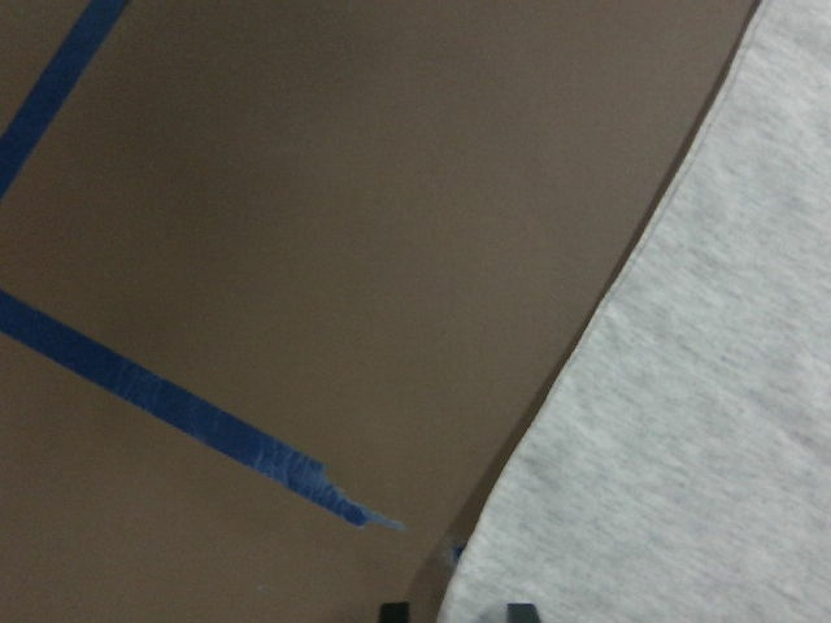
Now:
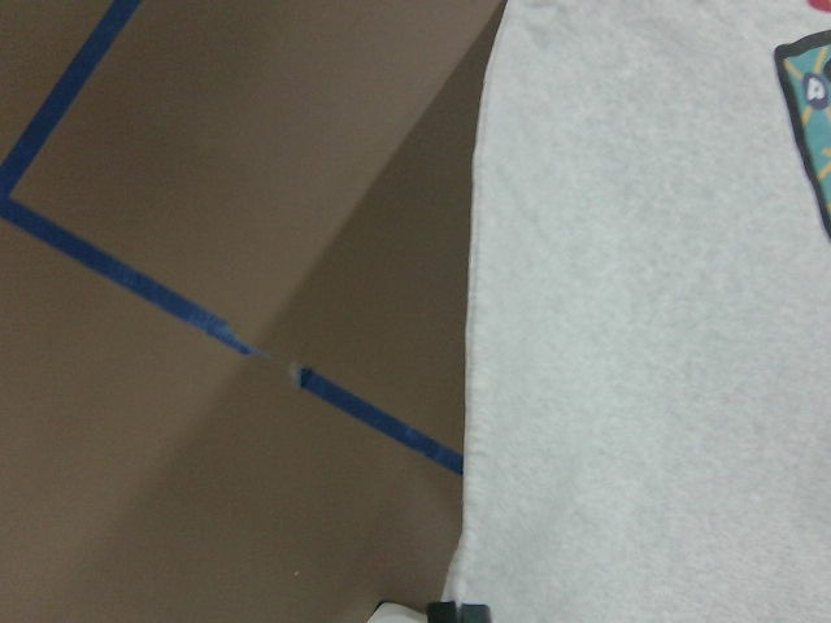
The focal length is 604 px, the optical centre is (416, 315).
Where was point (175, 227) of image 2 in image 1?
[228, 295]
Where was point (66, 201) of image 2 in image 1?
[48, 265]
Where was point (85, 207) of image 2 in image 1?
[77, 271]
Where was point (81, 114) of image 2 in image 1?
[73, 119]
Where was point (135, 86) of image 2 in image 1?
[159, 63]
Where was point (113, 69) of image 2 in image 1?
[124, 41]
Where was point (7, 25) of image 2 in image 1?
out of view
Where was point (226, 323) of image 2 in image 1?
[321, 466]
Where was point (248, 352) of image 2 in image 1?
[363, 519]
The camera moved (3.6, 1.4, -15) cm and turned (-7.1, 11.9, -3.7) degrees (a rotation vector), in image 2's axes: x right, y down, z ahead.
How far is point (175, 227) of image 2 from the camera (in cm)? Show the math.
In image 1: (228, 295)
Lens distortion: small
Corrected for the turn = (228, 295) rotated by (7.1, -11.9, 3.7) degrees = (79, 196)
Disparity in x = 79 − 175 = -96 px
Pixels from centre = 79 − 416 = -337 px
Depth = (focal length × move right − pixels from centre × move ahead) / disparity = (604 × 3.6 − (-337) × (-15)) / (-96) = (2174.4 − 5055) / (-96) = -2880.6 / (-96) = 30.0 cm
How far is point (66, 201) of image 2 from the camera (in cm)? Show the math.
In image 1: (48, 265)
Lens distortion: small
Corrected for the turn = (48, 265) rotated by (7.1, -11.9, 3.7) degrees = (-156, 139)
Disparity in x = -156 − 66 = -222 px
Pixels from centre = -156 − 416 = -572 px
Depth = (focal length × move right − pixels from centre × move ahead) / disparity = (604 × 3.6 − (-572) × (-15)) / (-222) = (2174.4 − 8580) / (-222) = -6405.6 / (-222) = 28.9 cm
